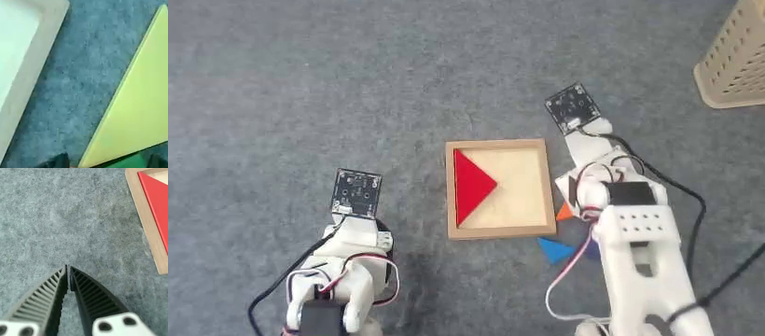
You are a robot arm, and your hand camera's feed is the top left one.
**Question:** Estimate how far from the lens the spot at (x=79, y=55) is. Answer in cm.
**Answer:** 18.2

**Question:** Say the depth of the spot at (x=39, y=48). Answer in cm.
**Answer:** 17.2

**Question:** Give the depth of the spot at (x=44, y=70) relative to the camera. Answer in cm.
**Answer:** 17.9

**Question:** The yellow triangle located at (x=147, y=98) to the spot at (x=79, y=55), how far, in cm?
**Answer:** 4.2

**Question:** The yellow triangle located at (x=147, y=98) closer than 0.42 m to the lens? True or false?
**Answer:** True

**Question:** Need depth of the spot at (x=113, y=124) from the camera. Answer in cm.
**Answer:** 18.0

